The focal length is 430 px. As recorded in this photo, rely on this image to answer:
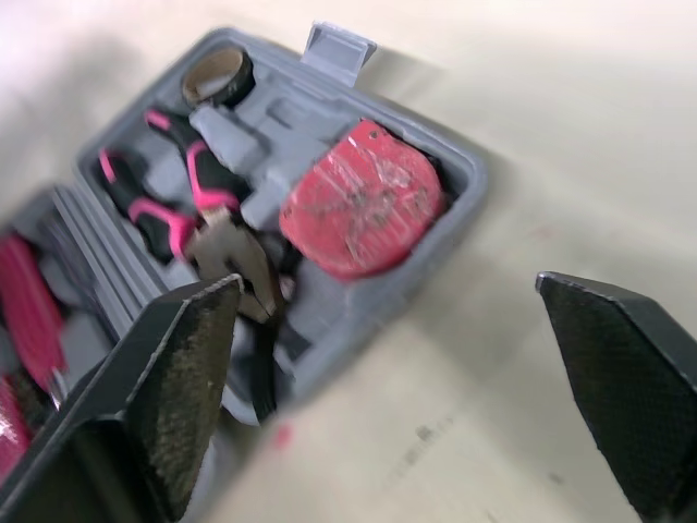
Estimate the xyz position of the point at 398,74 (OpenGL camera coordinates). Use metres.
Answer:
(0.024, 0.086, -0.198)

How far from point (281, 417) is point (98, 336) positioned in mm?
92

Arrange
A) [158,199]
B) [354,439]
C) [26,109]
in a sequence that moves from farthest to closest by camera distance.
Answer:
1. [26,109]
2. [158,199]
3. [354,439]

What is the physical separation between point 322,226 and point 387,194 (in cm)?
2.5

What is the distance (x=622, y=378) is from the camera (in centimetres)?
7.0

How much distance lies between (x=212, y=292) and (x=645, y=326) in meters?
0.076

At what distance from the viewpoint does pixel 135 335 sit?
6.5 centimetres

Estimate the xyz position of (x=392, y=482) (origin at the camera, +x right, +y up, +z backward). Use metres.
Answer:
(0.014, -0.067, -0.127)

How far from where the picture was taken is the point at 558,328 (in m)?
0.092

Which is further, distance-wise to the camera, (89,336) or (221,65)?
(221,65)

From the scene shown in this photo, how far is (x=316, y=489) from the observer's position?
0.134 metres

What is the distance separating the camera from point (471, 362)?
0.132m

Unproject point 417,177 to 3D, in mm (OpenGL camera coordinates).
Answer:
(25, 29, -150)

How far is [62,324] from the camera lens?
0.189m

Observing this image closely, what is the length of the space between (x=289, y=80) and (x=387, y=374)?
155mm

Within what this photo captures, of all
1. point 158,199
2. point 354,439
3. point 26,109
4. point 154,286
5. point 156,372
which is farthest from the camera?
point 26,109

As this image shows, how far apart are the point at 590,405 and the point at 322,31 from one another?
0.195 m

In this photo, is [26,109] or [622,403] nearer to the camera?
[622,403]

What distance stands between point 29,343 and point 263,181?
128 mm

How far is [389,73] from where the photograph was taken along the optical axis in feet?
0.658

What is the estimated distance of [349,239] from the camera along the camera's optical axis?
5.75 inches

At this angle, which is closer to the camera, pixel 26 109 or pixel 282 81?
pixel 282 81

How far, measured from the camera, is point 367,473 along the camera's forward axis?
0.131m
